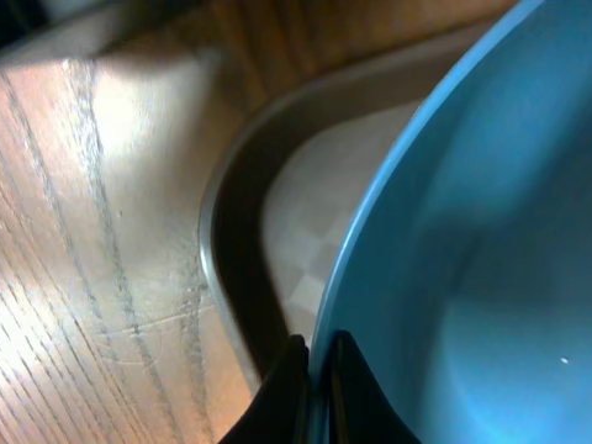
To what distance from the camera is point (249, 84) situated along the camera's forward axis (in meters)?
0.113

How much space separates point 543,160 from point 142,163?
0.110 m

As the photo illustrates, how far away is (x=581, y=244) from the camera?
0.097 meters

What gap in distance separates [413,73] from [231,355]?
0.108 m

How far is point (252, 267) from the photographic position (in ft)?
0.420

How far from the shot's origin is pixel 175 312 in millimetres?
139

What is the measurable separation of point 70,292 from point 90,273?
0.040 ft

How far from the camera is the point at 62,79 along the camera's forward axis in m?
0.121

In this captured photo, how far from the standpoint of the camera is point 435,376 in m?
0.107

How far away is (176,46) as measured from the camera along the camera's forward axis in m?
0.112

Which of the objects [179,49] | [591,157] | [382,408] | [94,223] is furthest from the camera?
[94,223]

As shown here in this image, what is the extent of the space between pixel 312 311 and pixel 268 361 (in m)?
0.025

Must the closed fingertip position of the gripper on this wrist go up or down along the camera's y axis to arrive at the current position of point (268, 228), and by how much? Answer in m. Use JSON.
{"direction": "up", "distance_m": 0.032}

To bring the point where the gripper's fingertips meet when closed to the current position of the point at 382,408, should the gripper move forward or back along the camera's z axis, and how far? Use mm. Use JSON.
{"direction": "back", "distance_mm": 35}

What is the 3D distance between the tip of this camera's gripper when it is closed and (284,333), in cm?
3.9

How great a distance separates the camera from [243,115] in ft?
0.378

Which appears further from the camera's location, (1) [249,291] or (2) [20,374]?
(2) [20,374]

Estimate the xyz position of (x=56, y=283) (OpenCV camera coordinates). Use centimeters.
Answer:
(-8.5, 2.2, 14.3)

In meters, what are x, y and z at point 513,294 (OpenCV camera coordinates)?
(0.058, 0.019, 0.104)

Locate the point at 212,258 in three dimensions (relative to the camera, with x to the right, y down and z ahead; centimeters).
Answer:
(-2.6, 1.1, 12.7)

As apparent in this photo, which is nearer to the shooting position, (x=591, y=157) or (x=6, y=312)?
(x=591, y=157)

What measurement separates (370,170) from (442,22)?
0.042m

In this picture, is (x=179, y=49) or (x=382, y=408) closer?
(x=382, y=408)

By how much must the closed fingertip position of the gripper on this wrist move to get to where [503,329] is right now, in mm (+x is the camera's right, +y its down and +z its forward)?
(54, -5, 12)

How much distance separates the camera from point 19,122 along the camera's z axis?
127 mm

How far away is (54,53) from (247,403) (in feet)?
0.419

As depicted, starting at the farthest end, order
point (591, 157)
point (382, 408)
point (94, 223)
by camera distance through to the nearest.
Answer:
point (94, 223), point (591, 157), point (382, 408)
